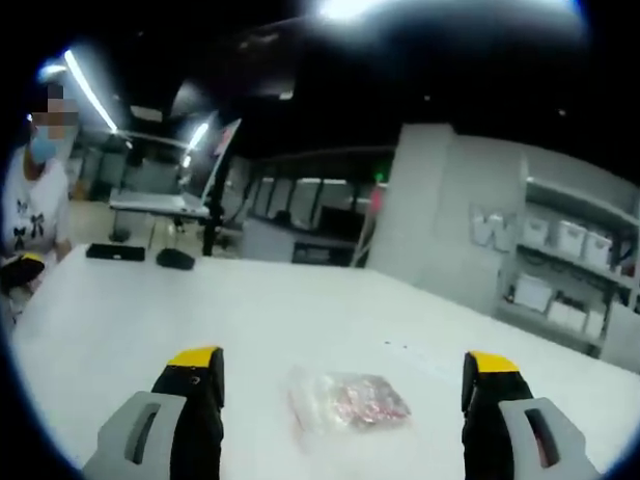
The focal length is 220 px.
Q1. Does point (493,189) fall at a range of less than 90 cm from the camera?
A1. no

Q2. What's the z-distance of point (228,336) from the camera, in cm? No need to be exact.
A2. About 26 cm.

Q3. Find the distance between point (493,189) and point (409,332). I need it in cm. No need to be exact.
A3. It comes to 269 cm.

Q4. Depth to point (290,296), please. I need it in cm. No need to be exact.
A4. Estimated at 47 cm.

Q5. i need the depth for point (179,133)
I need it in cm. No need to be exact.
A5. Estimated at 369 cm.

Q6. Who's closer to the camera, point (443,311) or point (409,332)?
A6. Point (409,332) is closer.

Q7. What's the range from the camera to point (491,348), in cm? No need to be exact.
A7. Roughly 37 cm from the viewpoint.

